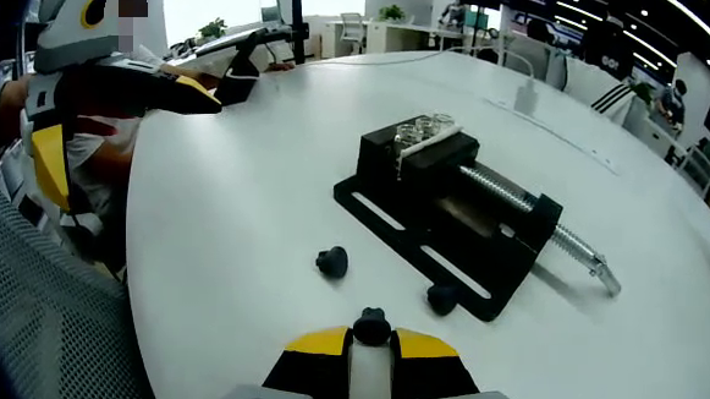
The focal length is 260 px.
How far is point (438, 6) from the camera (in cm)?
376.9
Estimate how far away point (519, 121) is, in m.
0.36
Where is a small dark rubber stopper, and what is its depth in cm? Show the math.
Pixel: (333, 262)
Opposite edges: (319, 268), (348, 258)
Size in the image = √((348 − 319)² + (268 − 258)²) = 31 px
True size ≈ 1.8 cm
Depth = focal length × true size ÷ size in the image = 260 × 1.8 ÷ 31 = 15.1 cm
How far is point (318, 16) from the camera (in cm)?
354.8
